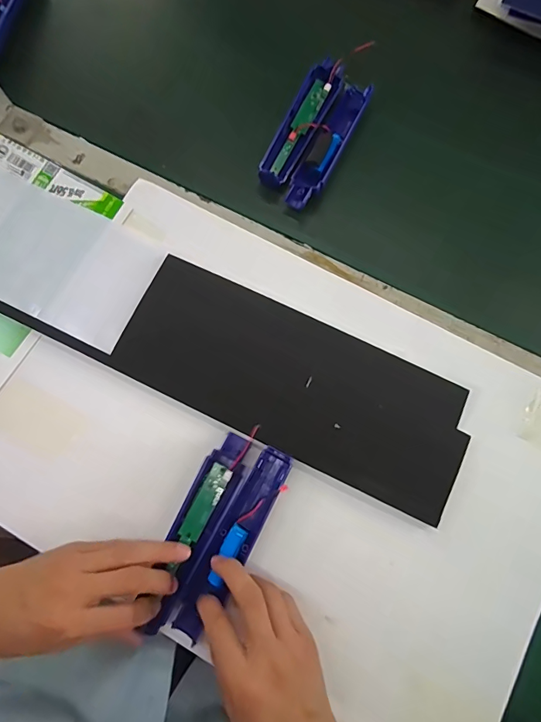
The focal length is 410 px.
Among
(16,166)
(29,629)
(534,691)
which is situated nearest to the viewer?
(29,629)

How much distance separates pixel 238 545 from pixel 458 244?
1.398 ft

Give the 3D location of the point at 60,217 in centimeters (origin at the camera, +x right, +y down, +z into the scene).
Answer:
(-22.6, -15.5, 43.7)

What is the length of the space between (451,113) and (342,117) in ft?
0.424

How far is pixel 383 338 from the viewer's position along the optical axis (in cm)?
42.7

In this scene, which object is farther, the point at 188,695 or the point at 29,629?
the point at 188,695

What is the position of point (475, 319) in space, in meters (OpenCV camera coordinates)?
(0.240, -0.049, 0.484)

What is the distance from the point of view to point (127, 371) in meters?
0.407

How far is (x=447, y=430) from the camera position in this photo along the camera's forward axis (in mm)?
395

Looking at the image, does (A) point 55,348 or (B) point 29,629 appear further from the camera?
(A) point 55,348

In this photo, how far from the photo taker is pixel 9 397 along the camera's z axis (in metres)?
0.394

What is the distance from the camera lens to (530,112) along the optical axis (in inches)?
18.13

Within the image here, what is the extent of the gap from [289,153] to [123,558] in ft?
1.441

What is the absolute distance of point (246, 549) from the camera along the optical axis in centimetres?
34.7

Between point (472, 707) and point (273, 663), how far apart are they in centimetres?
20.7

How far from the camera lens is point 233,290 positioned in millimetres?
443

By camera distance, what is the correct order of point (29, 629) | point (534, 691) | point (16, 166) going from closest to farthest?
point (29, 629) → point (534, 691) → point (16, 166)

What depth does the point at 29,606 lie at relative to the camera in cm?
28.5

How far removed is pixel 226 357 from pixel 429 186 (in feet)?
1.084

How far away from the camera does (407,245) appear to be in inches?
20.79

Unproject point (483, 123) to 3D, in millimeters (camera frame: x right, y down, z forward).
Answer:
(246, -273, 476)

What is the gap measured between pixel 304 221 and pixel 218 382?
210 mm

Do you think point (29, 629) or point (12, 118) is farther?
point (12, 118)
